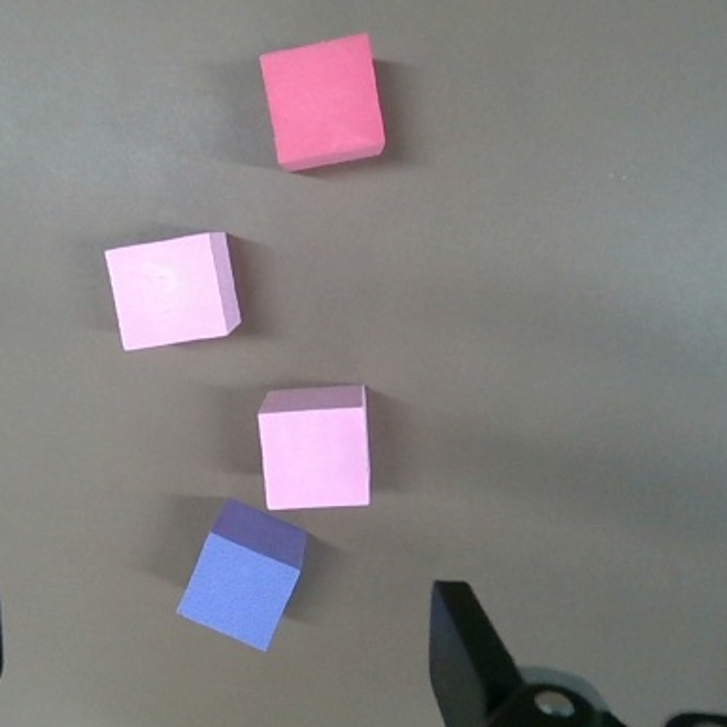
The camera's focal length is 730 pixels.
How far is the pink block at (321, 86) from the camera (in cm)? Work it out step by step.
Actual size ≈ 6.3 cm
Edge pixels: (314, 44), (335, 161)
Size in the image = sqrt((335 - 314)^2 + (161 - 44)^2) = 119 px
Distance = focal length * actual size / size in the image = 730 * 6.3 / 119 = 38.6 cm
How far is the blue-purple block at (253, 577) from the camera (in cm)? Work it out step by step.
Actual size ≈ 5.9 cm
Edge pixels: (201, 555), (290, 593)
Size in the image = sqrt((290 - 201)^2 + (593 - 555)^2) = 97 px
Distance = focal length * actual size / size in the image = 730 * 5.9 / 97 = 44.4 cm
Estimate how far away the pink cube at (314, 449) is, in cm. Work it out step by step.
Actual size ≈ 7.1 cm
Edge pixels: (311, 389), (318, 506)
Size in the image = sqrt((318 - 311)^2 + (506 - 389)^2) = 117 px
Distance = focal length * actual size / size in the image = 730 * 7.1 / 117 = 44.3 cm
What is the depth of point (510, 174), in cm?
44.7
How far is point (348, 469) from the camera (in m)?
0.429
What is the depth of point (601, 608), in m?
0.487
